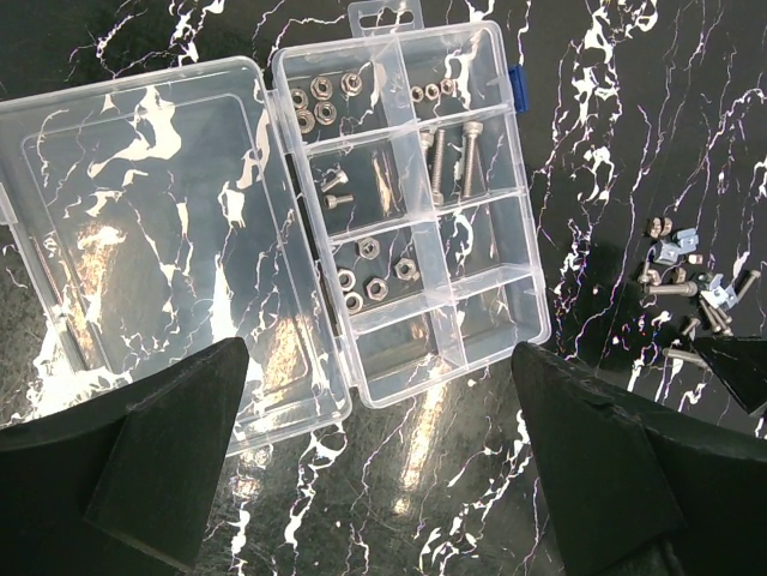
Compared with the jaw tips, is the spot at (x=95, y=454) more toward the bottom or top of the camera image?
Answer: bottom
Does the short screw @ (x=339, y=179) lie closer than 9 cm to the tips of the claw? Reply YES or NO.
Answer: NO
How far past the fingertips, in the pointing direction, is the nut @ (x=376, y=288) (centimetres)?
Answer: about 11 cm
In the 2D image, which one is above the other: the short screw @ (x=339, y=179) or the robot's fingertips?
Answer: the short screw @ (x=339, y=179)
